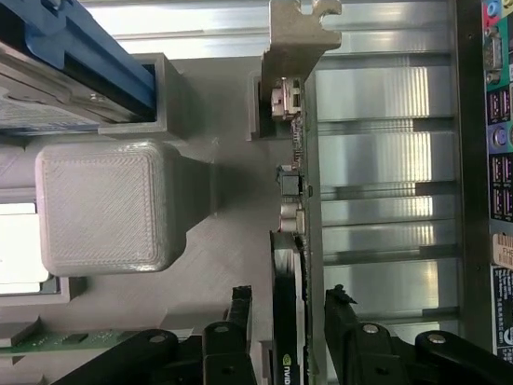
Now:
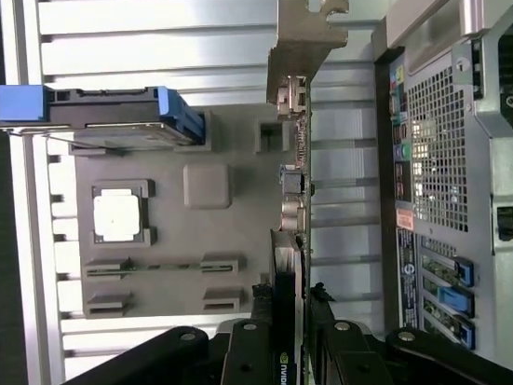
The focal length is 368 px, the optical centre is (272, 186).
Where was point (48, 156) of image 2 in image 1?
out of view
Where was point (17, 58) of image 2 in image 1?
out of view
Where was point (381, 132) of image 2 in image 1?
[464, 105]
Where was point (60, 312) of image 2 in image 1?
out of view
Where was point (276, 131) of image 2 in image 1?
hidden
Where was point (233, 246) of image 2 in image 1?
[213, 297]
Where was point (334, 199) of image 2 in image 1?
[382, 218]
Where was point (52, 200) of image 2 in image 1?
out of view
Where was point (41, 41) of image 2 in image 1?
out of view
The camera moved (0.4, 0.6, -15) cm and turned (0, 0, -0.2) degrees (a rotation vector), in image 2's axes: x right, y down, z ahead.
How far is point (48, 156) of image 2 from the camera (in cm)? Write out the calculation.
Same point in image 1: out of view, so can't triangulate
Estimated depth ≈ 36.9 cm
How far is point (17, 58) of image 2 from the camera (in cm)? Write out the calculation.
Same point in image 1: out of view, so can't triangulate
Estimated depth ≈ 36.5 cm
